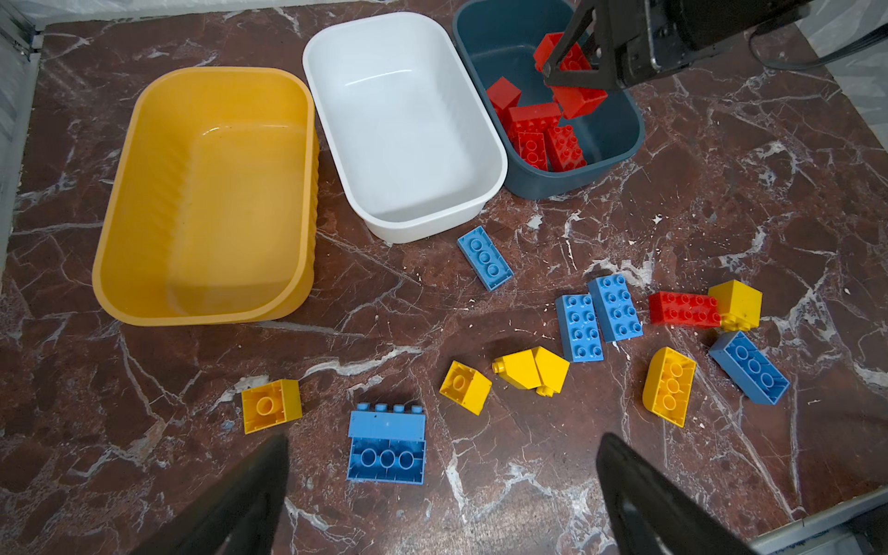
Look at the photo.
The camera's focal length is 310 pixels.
Quick one: lateral offset from the jaws to the blue brick at <735, 353>? Roughly is fine. Write numbers in words. Answer: Thirty-one centimetres right.
How far to the left or right of where the gripper is pointing is the yellow tub at <205, 255>? Roughly is fine. Write numbers in words. Answer: Twenty-four centimetres left.
Would you say the white tub at <417, 151> is less than 56 centimetres from the gripper's fingertips? Answer yes or no. Answer: Yes.
How far must I push the gripper forward so the fingertips line up with the blue brick at <735, 353>? Roughly is fine. Write numbers in words. Answer: Nineteen centimetres.
The yellow tub at <205, 255> — depth? Roughly is fine. Write numbers in words. Answer: Thirty-two centimetres.
